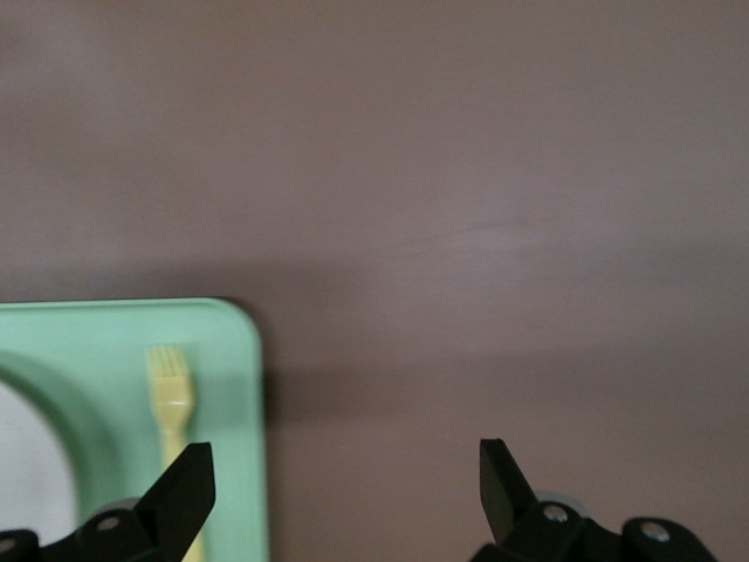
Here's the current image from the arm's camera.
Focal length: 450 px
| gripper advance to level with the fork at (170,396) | 0.133 meters |
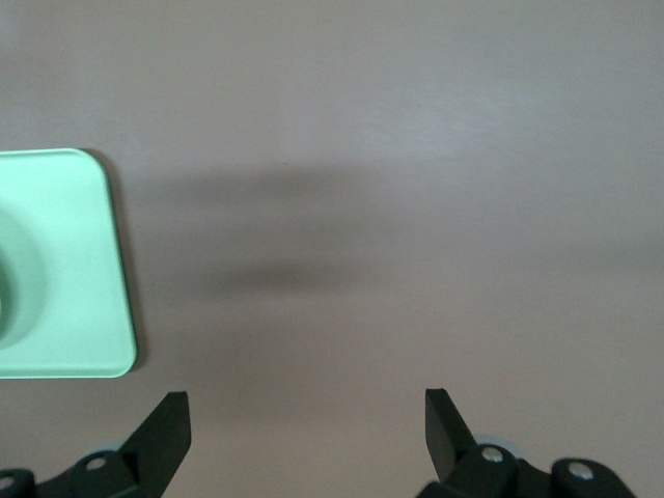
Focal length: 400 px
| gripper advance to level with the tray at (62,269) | 0.300 meters |
